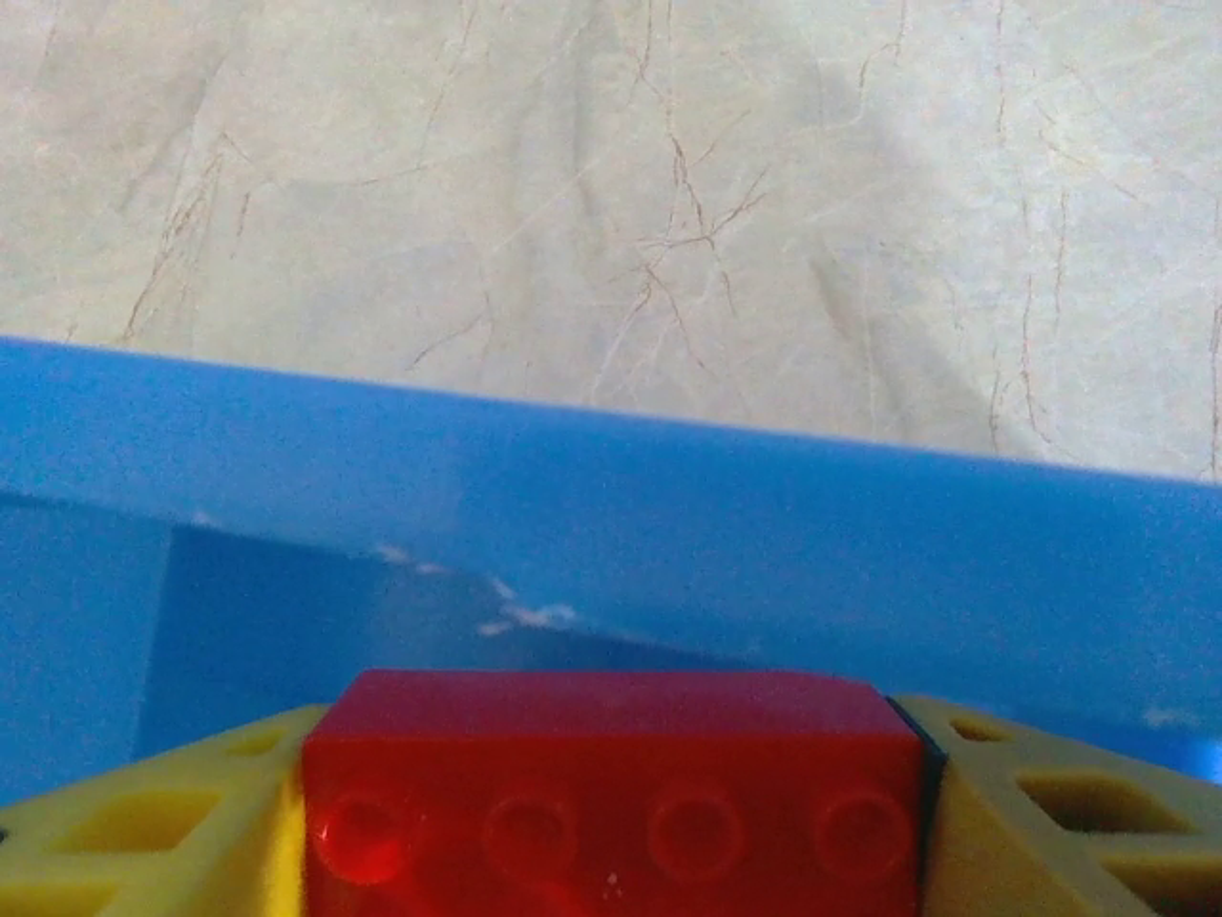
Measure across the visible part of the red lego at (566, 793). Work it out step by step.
Actual size ≈ 5.8 cm
Opposite edges: (306, 793), (919, 793)
Apparent size = 919 − 306 = 613 px
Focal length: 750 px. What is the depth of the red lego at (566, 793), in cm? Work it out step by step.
Distance from the camera = focal length × actual size ÷ apparent size = 750 × 5.8 ÷ 613 = 7.1 cm
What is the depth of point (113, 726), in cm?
15.5
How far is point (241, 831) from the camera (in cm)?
6.3
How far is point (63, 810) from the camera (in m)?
0.065
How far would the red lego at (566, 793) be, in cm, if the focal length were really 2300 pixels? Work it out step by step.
Distance from the camera = focal length × actual size ÷ apparent size = 2300 × 5.8 ÷ 613 = 21.8 cm
